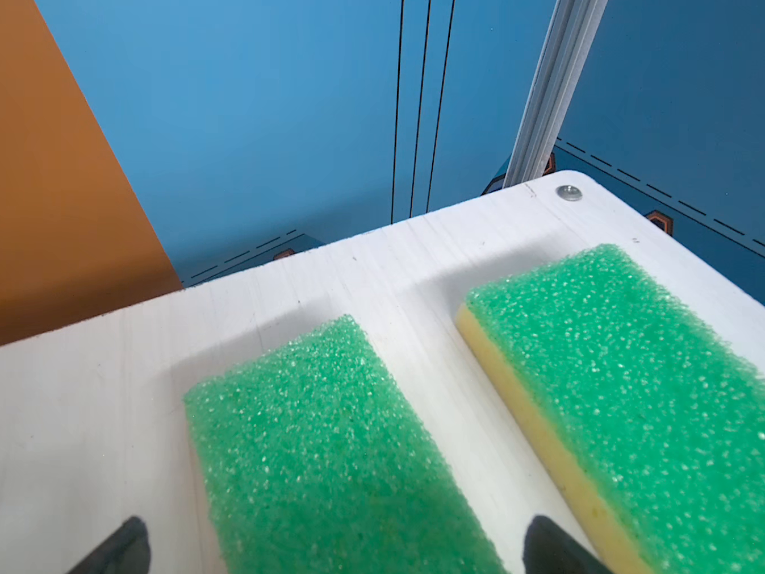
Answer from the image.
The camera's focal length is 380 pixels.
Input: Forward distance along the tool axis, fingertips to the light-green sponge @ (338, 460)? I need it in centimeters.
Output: 2.5
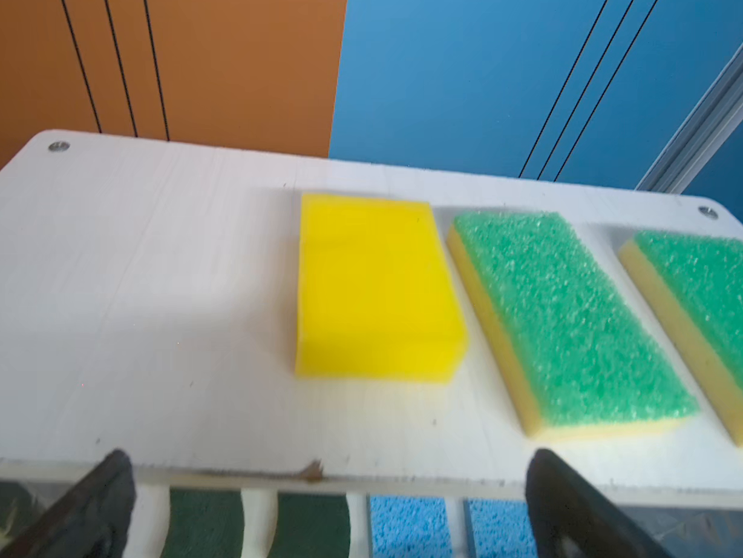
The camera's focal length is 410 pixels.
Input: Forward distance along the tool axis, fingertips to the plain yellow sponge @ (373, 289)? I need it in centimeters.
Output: 8.7
